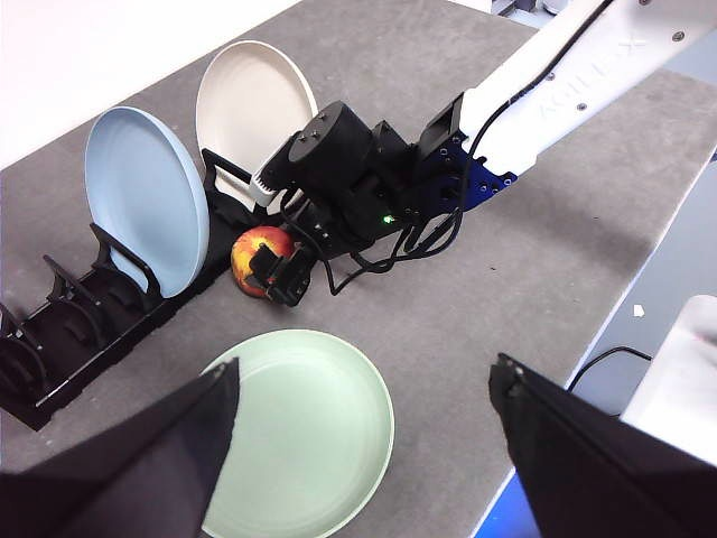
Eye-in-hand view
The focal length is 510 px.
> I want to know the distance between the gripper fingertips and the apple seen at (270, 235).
43.9 cm.
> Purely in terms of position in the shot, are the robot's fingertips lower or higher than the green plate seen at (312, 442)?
Higher.
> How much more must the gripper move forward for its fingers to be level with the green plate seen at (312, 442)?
26.8 cm.
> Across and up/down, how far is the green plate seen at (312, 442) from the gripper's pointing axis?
Left 5.0 cm, down 24.1 cm.
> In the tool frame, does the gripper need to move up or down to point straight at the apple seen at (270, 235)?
Down.
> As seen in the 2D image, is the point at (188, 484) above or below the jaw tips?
Below.
